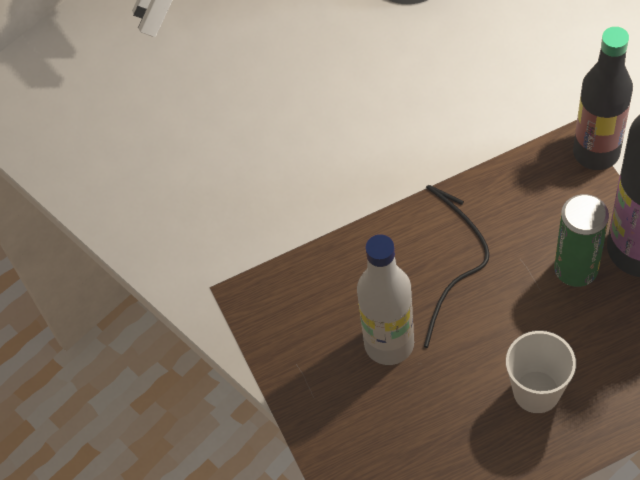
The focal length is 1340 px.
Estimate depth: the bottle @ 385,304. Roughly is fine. 146 centimetres
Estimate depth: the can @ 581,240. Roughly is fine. 151 centimetres
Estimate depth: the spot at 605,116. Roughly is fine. 159 centimetres
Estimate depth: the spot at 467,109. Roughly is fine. 176 centimetres
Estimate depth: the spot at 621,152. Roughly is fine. 170 centimetres
